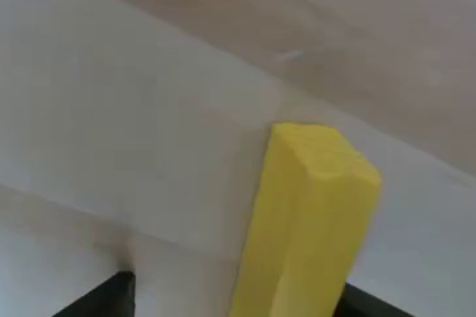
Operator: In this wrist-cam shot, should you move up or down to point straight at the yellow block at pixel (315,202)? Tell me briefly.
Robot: Direction: up.
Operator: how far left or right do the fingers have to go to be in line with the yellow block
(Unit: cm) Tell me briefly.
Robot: Should be 1.3 centimetres right.
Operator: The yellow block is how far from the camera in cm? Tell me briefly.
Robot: Estimated at 7.4 centimetres.
